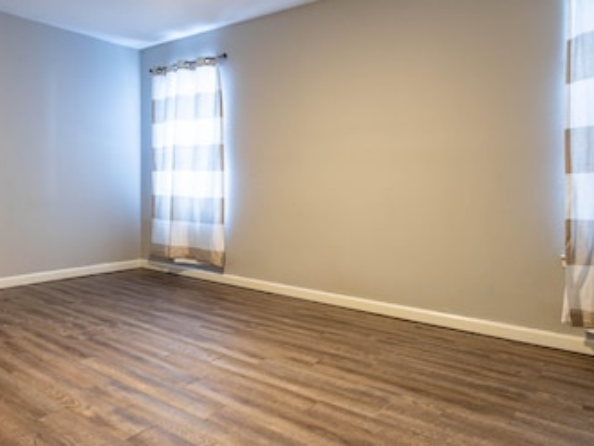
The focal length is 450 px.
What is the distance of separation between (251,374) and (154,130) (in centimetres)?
321

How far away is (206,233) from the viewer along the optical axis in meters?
4.31

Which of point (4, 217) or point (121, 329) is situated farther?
point (4, 217)

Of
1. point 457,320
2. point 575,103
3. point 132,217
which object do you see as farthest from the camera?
point 132,217

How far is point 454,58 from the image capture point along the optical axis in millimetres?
3022

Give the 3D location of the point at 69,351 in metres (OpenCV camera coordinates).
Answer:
(-1.30, 0.71, 2.47)

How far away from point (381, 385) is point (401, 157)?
1.65 m

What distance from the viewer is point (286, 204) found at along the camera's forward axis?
3887 millimetres

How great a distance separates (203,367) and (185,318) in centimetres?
88

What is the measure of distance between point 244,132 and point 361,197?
1.31m

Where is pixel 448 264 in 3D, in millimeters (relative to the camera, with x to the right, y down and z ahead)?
(985, 255, 3165)

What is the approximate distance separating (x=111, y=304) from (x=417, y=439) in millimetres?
2538

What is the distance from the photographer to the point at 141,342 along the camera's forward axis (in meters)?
2.67

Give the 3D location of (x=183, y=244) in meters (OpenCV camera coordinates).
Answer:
(-1.18, 0.20, 4.46)

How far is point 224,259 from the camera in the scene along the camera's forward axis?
4299 millimetres

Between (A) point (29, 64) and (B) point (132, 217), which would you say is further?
(B) point (132, 217)

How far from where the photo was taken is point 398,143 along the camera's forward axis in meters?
3.29

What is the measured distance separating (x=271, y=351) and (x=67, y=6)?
129 inches

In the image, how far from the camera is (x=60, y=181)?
419 centimetres

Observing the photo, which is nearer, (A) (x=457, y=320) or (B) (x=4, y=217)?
(A) (x=457, y=320)

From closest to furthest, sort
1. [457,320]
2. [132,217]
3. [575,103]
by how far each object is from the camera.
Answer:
[575,103]
[457,320]
[132,217]

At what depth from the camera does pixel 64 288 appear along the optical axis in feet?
12.8

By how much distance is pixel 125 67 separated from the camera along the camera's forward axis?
4652mm
